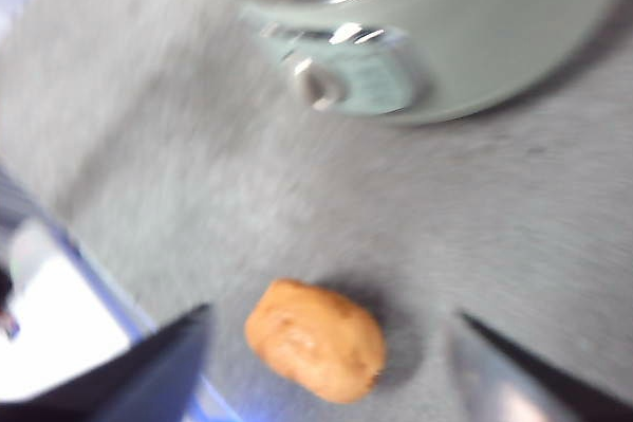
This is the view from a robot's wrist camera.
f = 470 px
The left/right displacement of the potato relative to the tool tip is 1 centimetre left.
The pot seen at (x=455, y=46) is positioned to the gripper's right.
The pot sits 24 centimetres from the camera.
Moving straight along its axis, the tool tip reaches the level of the potato after 11 centimetres.
In the wrist camera frame, the gripper points at the pot by going up.
